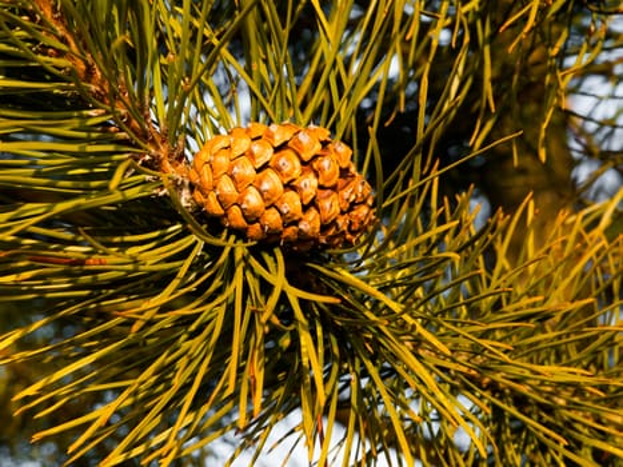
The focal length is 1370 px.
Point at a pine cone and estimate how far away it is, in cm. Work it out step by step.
Pixel: (283, 186)
Edge pixels: (192, 163), (371, 208)
Span in pixels = √((371 - 192)² + (208 - 163)²) = 185 px
True span ≈ 5.8 cm
Depth = focal length × true span / span in pixels = 1370 × 5.8 / 185 = 43.0 cm
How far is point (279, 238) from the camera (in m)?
0.437
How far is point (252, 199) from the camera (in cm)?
42.6
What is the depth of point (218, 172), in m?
0.427
